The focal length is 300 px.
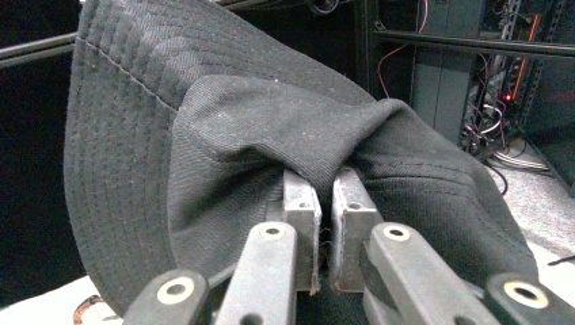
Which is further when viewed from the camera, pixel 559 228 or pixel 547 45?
pixel 559 228

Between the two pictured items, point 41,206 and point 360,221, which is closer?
point 360,221

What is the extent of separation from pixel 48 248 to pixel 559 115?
7.093 feet

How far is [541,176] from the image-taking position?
145.6cm

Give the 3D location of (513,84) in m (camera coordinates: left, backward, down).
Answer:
(-1.196, -1.545, -0.411)

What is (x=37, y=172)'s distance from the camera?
0.946m

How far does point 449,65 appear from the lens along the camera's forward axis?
1.210 metres

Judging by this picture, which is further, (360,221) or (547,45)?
(547,45)

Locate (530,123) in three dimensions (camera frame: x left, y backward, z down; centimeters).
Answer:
(-127.9, -153.4, -20.2)

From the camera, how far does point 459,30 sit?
3.618ft

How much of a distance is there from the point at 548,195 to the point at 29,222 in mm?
2120

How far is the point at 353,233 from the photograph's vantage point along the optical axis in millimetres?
79

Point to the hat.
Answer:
(224,136)

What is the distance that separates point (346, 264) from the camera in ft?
0.265

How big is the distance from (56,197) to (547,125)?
6.857 feet

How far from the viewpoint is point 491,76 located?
145.4 cm

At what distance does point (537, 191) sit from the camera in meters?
1.389

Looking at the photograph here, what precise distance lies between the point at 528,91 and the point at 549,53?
84.7 centimetres
